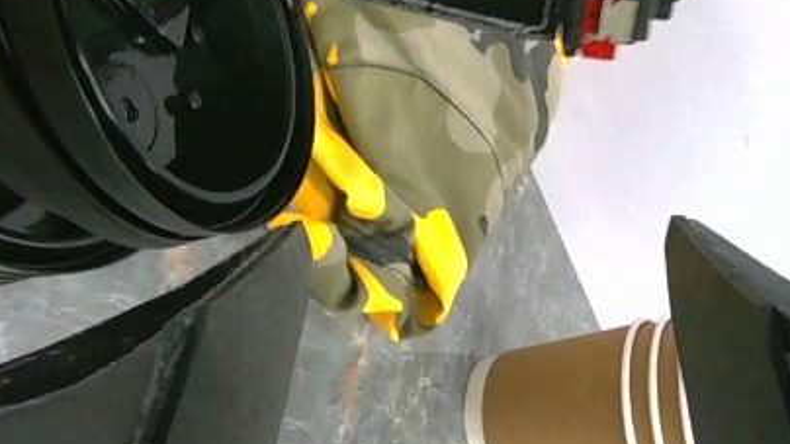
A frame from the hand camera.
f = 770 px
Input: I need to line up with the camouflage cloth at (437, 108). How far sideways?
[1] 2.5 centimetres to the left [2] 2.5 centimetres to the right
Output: 1
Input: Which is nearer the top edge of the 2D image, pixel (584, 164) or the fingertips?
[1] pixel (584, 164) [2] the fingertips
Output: 1
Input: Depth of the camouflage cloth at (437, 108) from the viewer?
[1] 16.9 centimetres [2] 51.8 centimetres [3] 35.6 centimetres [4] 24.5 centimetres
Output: 3
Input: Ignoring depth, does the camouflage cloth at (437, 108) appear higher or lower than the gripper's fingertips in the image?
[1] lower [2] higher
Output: 2
